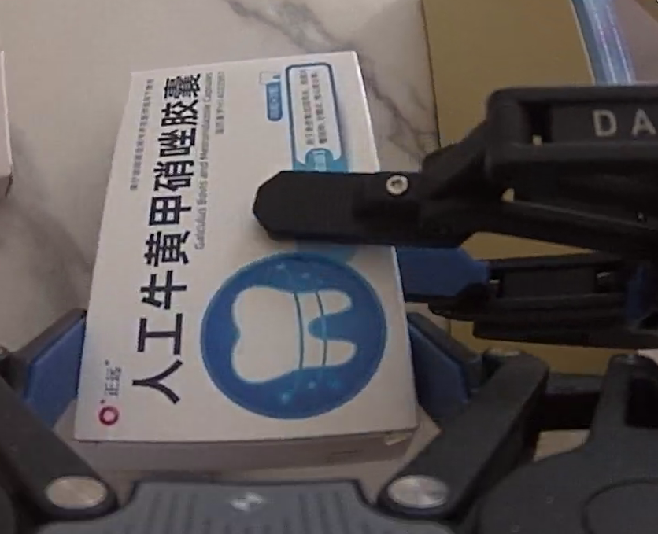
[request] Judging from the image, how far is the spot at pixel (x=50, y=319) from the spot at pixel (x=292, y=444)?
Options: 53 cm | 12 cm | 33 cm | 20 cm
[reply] 12 cm
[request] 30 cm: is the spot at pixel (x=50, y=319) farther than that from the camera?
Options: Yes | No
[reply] No
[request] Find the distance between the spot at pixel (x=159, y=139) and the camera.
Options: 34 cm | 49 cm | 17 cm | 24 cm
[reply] 17 cm
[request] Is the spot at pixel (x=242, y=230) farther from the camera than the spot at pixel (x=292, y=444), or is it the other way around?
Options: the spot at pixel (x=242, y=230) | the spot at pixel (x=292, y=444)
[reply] the spot at pixel (x=242, y=230)
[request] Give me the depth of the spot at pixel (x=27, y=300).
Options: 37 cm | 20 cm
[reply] 20 cm
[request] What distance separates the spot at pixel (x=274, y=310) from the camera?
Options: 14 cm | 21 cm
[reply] 14 cm
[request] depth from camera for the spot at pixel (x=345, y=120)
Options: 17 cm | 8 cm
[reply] 17 cm
